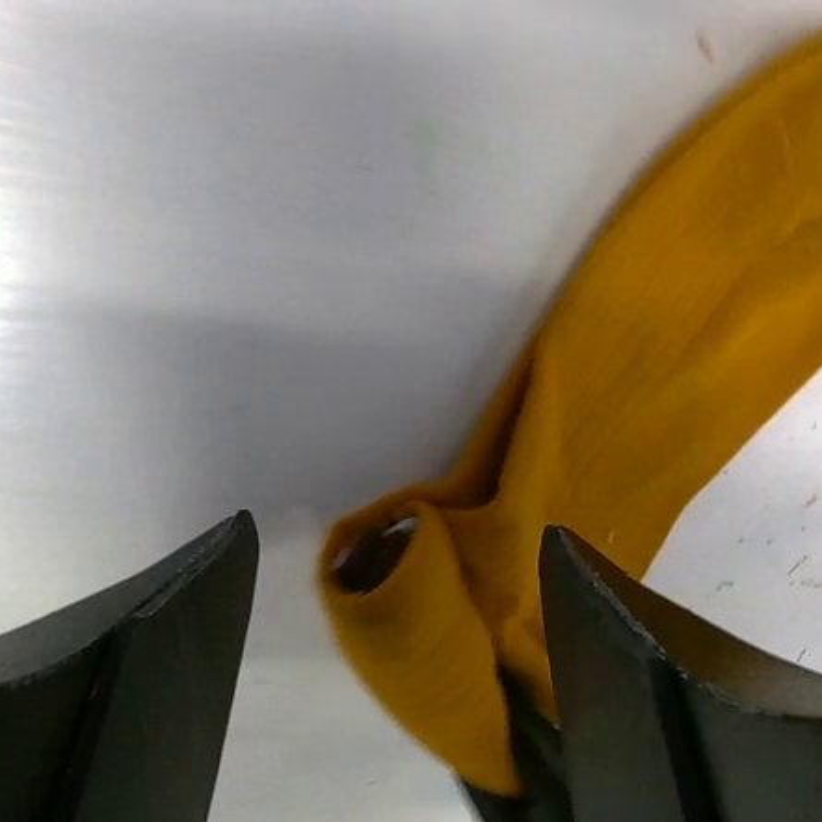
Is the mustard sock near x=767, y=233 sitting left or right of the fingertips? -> Right for the mustard sock near x=767, y=233.
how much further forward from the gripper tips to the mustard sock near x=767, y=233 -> 7.1 cm in the pointing direction.
